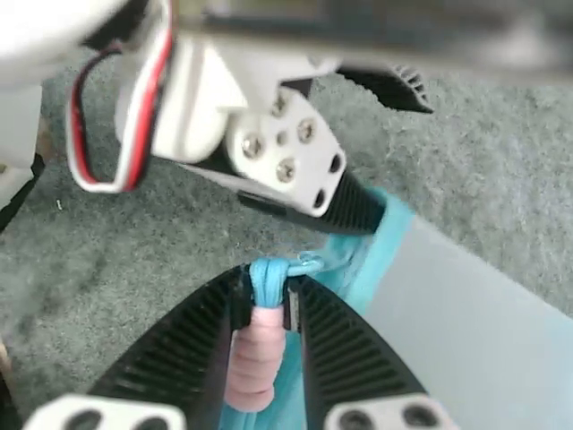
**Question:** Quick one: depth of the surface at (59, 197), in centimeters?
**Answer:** 20.5cm

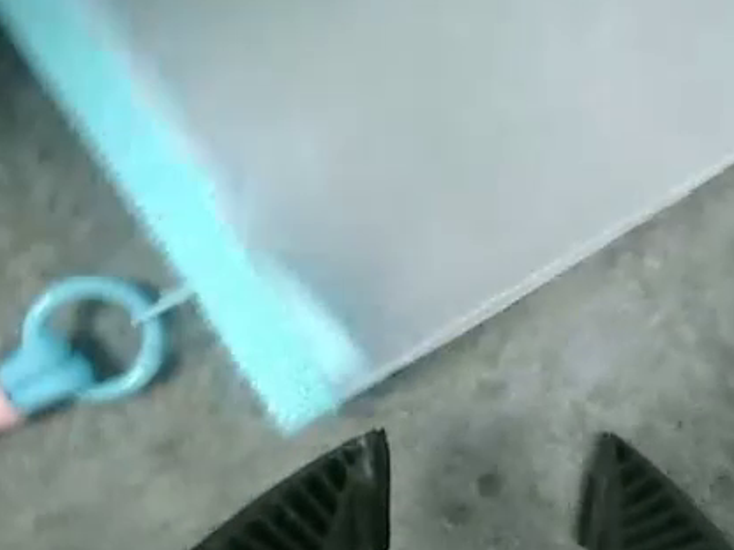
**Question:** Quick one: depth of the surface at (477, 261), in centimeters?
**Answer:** 15.7cm

